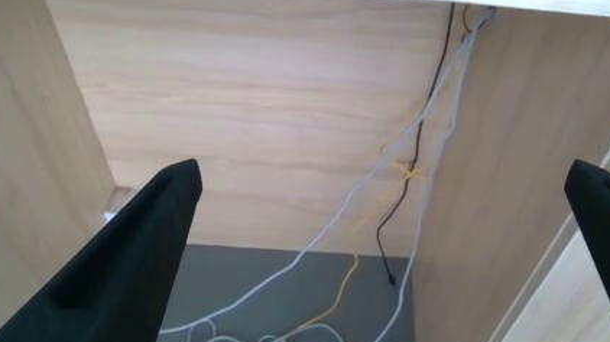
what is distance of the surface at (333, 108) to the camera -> ~84.2 centimeters
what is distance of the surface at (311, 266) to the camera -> ~111.9 centimeters
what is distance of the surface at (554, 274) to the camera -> ~48.0 centimeters
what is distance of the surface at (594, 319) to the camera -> ~53.9 centimeters
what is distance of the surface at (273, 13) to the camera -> ~73.1 centimeters
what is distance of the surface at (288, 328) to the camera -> ~102.2 centimeters
